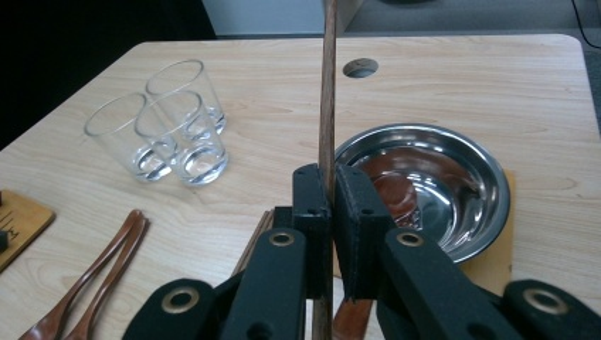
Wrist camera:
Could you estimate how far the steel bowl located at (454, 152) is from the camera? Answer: The depth of the steel bowl located at (454, 152) is 0.254 m.
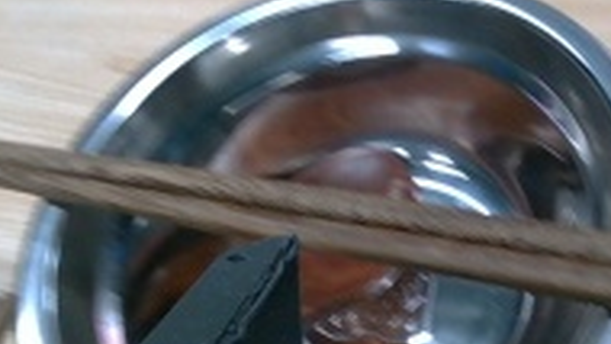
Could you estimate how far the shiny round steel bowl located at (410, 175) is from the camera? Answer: The depth of the shiny round steel bowl located at (410, 175) is 0.186 m.
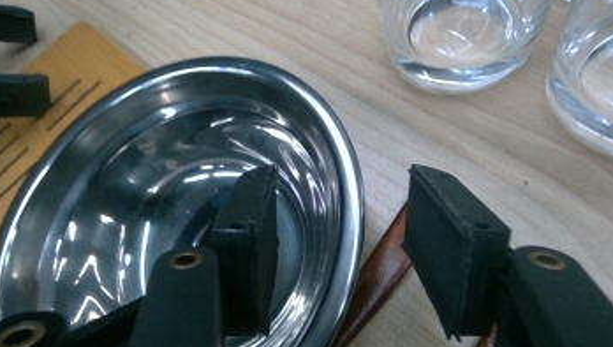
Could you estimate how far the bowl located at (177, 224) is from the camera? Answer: The depth of the bowl located at (177, 224) is 0.164 m.
